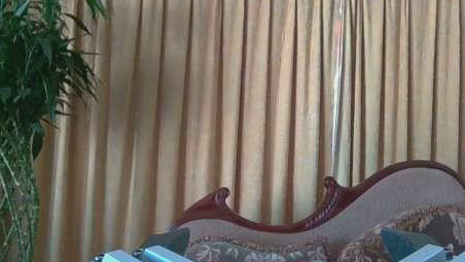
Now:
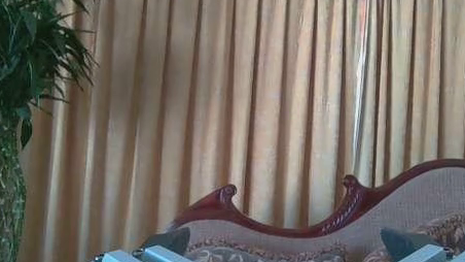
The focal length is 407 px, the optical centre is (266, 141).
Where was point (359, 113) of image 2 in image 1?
[337, 121]
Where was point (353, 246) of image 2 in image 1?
[333, 238]
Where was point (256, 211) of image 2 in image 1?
[246, 211]
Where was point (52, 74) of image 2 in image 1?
[60, 91]
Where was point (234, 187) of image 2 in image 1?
[227, 189]
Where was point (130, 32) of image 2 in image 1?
[126, 50]
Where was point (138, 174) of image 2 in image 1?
[136, 181]
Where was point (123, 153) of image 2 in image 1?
[122, 161]
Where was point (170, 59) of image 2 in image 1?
[164, 74]
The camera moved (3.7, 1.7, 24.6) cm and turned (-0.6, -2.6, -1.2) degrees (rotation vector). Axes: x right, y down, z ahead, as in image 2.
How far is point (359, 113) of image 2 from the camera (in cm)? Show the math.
In image 1: (337, 121)
Lens distortion: small
Without the rotation = (337, 121) rotated by (0.6, 2.6, 1.2) degrees = (357, 118)
Disparity in y = 118 - 113 = 5 px, too small to triangulate
Depth by eye ≈ 243.6 cm
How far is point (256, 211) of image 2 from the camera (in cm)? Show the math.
In image 1: (246, 211)
Lens distortion: small
Without the rotation = (246, 211) rotated by (0.6, 2.6, 1.2) degrees = (263, 206)
Disparity in x = 263 - 256 = 7 px, too small to triangulate
Depth by eye ≈ 238.9 cm
